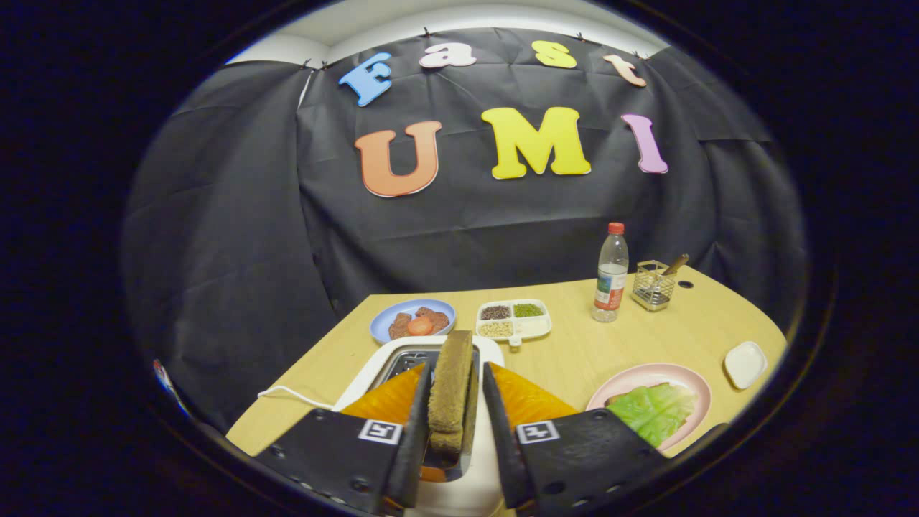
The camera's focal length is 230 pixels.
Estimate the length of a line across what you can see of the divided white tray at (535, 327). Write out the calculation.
Physical size ≈ 16.3 cm
Edges: (475, 325), (551, 320)
Size in the image = sqrt((551 - 475)^2 + (325 - 320)^2) = 76 px
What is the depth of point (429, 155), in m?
0.706
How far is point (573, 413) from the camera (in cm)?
6.8
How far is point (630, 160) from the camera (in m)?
0.635
